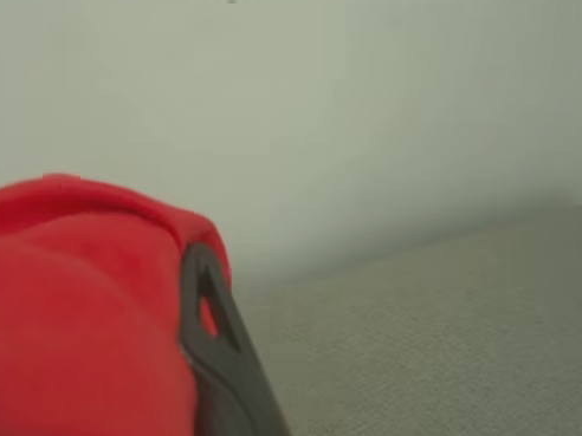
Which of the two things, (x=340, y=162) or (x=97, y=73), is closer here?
(x=97, y=73)

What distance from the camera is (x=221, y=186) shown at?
18.60 inches

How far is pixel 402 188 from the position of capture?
0.596 metres

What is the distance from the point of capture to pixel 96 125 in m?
0.385

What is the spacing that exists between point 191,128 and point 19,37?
0.139 m

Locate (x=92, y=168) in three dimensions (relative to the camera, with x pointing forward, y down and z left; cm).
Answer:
(40.0, -3.7, 14.3)

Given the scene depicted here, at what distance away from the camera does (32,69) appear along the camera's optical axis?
13.49 inches

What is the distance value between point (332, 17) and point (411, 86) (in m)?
0.114

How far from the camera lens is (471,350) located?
0.381 meters

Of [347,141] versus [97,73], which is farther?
[347,141]

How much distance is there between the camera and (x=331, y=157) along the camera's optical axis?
52.0cm

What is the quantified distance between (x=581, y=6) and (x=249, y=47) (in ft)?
1.270

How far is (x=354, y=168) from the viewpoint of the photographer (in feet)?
1.784

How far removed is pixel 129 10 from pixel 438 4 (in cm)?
26.0

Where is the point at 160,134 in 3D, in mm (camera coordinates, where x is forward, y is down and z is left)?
(417, -62, 96)

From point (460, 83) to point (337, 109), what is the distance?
0.136 m

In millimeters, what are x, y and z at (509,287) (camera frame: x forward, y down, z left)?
(460, 53, -163)

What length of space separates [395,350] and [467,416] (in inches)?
2.26

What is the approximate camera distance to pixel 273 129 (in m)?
0.472

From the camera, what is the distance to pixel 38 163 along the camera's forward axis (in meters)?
0.375
